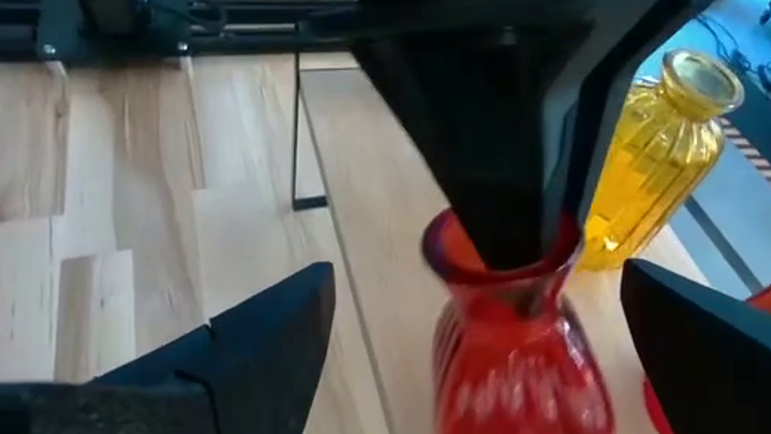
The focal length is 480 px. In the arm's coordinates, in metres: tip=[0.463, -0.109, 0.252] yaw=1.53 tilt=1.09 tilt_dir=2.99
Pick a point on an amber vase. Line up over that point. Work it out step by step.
Amber vase: pixel (667, 143)
Where the gripper would land: (400, 425)
Gap right in the image ≈ 0.092 m
Gap up in the image ≈ 0.091 m
Image right, in the arm's axes = (cos(yaw), sin(yaw)) = (cos(1.53), sin(1.53)) = (0.041, 0.999)
Image up, in the arm's axes = (-sin(yaw), cos(yaw)) = (-0.999, 0.041)
Move = gap right * image right + gap up * image up = 0.092 * (0.041, 0.999) + 0.091 * (-0.999, 0.041) = (-0.087, 0.096) m
Goal = tip + move = (0.463, -0.109) + (-0.087, 0.096) = (0.376, -0.013) m
Length of the move = sqrt((-0.087)^2 + 0.096^2) = 0.130 m
Lined up to begin with (within 0.02 m)? 0.130 >= 0.02, so no
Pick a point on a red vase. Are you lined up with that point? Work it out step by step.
Red vase: pixel (522, 399)
Where the gripper would land: (400, 425)
Gap right in the image ≈ 0.021 m
Gap up in the image ≈ -0.014 m (as if seen from straight overhead; perspective puts the point's pixel above the landing spot)
Image right, in the arm's axes = (cos(yaw), sin(yaw)) = (cos(1.53), sin(1.53)) = (0.041, 0.999)
Image up, in the arm's axes = (-sin(yaw), cos(yaw)) = (-0.999, 0.041)
Move = gap right * image right + gap up * image up = 0.021 * (0.041, 0.999) + (-0.014) * (-0.999, 0.041) = (0.015, 0.020) m
Goal = tip + move = (0.463, -0.109) + (0.015, 0.020) = (0.478, -0.089) m
Length of the move = sqrt(0.015^2 + 0.020^2) = 0.025 m
Lined up (within 0.02 m)? 0.025 >= 0.02, so no
